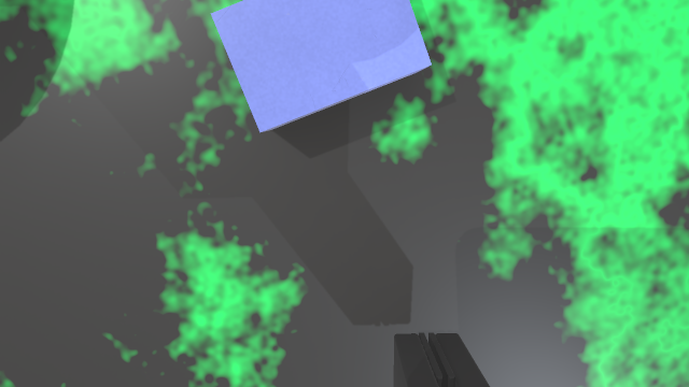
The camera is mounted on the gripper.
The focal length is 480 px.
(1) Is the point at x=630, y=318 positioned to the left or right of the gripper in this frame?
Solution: Looks like right.
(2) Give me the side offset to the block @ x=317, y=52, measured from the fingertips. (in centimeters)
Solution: 2.5 cm to the left or so.
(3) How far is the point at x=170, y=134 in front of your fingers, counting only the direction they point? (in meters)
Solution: 0.011 m from the fingertips.
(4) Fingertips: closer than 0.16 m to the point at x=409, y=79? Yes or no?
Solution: yes
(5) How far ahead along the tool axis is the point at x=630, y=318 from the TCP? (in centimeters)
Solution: 1.5 cm from the fingertips.
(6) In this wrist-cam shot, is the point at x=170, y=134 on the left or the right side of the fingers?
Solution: I'm going with left.
